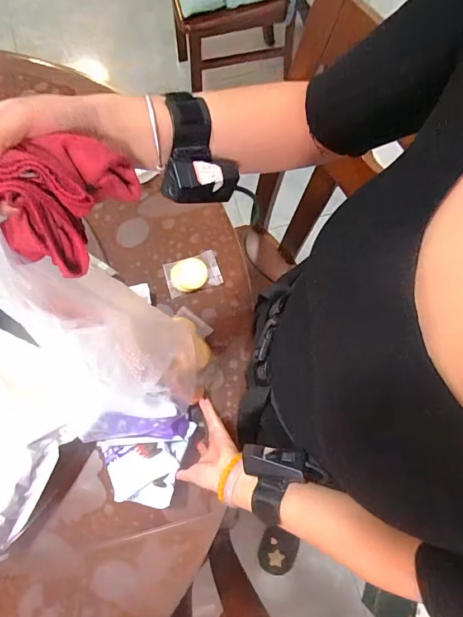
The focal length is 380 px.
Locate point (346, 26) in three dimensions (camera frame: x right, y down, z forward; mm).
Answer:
(179, -441, 675)

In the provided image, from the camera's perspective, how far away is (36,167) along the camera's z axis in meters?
0.268

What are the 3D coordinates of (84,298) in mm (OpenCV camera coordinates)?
(-148, -8, 371)

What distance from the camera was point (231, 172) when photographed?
36.4 centimetres

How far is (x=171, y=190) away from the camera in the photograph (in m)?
0.341

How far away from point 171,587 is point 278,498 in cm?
27.3

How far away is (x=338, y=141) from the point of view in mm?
378

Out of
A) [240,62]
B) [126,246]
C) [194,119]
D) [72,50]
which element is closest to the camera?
[194,119]

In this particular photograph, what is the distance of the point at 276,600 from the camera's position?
3.749 feet

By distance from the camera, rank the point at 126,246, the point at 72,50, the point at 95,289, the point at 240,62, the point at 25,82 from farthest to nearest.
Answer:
the point at 72,50 → the point at 240,62 → the point at 25,82 → the point at 126,246 → the point at 95,289

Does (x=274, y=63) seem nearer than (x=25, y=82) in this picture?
No

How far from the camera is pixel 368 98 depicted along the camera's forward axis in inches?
13.46

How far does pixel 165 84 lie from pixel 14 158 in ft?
7.763

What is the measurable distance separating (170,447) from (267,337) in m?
0.251

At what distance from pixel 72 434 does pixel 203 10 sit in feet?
4.817

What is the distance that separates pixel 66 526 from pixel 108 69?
228.2cm

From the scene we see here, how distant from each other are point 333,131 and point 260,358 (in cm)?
23.3

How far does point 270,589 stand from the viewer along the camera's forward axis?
3.784 feet

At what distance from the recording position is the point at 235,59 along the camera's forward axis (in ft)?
5.355

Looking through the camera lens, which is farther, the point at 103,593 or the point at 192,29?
the point at 192,29

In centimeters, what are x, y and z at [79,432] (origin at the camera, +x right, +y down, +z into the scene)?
(-22.7, 18.7, 52.9)

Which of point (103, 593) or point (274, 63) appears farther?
point (274, 63)

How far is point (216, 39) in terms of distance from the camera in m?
1.522
